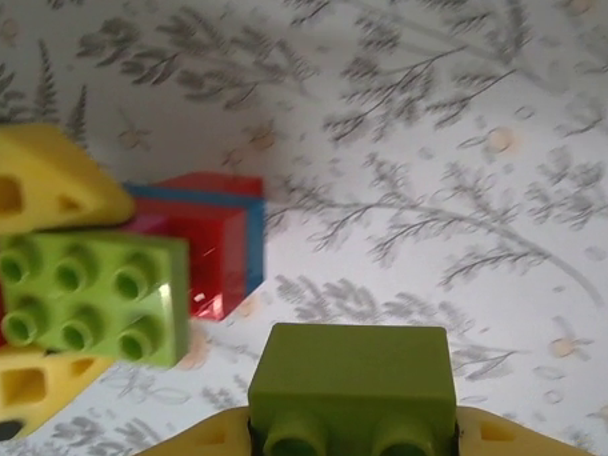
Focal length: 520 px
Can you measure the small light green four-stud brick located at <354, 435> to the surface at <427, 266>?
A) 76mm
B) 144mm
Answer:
B
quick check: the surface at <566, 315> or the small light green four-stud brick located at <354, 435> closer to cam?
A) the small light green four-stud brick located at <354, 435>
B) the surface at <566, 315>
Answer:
A
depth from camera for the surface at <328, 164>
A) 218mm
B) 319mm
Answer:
A
